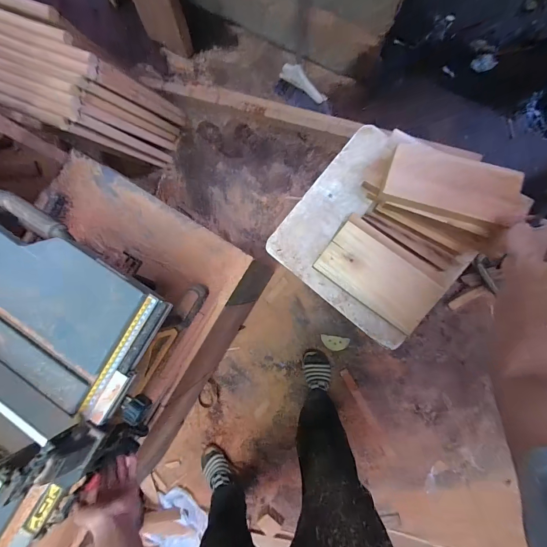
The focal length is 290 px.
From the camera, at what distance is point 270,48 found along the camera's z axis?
1.438m

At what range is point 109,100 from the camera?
101.1cm

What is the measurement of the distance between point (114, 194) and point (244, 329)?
77.3cm

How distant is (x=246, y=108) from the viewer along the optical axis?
1358 millimetres

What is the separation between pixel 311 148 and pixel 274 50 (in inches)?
21.66

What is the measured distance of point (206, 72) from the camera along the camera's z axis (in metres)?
1.483

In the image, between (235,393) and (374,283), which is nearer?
(374,283)

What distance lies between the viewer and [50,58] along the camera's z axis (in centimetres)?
89.1

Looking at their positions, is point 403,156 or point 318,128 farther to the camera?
point 318,128

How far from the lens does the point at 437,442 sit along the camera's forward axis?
48.54 inches

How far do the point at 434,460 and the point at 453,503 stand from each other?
7.30 inches

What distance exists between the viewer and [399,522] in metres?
1.246

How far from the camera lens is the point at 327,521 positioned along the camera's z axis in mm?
580

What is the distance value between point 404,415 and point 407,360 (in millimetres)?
237

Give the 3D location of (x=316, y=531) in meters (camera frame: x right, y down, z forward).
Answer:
(0.085, 0.511, 0.567)

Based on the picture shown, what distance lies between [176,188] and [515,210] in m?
1.303

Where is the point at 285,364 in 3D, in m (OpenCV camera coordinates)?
(0.054, 0.416, 1.307)

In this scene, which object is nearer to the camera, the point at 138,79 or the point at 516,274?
the point at 516,274

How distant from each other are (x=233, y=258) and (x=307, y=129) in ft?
2.929

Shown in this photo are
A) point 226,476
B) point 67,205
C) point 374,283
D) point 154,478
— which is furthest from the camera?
point 154,478

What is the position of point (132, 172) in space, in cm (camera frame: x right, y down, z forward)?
(-72.3, -52.0, 146.9)

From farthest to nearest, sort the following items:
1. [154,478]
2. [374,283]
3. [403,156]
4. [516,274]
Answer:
[154,478], [374,283], [403,156], [516,274]

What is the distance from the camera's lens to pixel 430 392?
4.053ft
